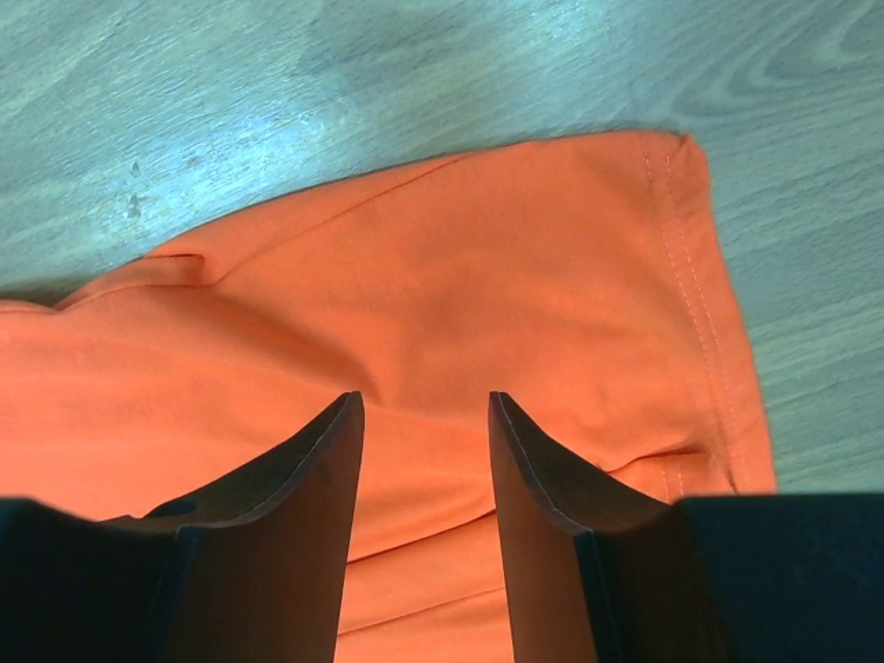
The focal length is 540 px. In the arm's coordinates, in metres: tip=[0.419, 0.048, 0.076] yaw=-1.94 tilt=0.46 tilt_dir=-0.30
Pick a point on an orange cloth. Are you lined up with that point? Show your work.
Orange cloth: pixel (547, 272)
Spot straight below the gripper: (434, 323)
Gap right in the picture: about 0.041 m
Gap up in the picture: about 0.019 m
Picture right, in the arm's axes = (cos(yaw), sin(yaw)) = (cos(-1.94), sin(-1.94)) = (-0.361, -0.933)
Picture up, in the arm's axes = (-sin(yaw), cos(yaw)) = (0.933, -0.361)
Move = gap right * picture right + gap up * picture up = 0.041 * (-0.361, -0.933) + 0.019 * (0.933, -0.361) = (0.003, -0.045) m
New position = tip + move = (0.419, 0.048) + (0.003, -0.045) = (0.422, 0.003) m
Distance to move = sqrt(0.003^2 + (-0.045)^2) = 0.045 m
Lined up (within 0.02 m)? 0.045 >= 0.02, so no
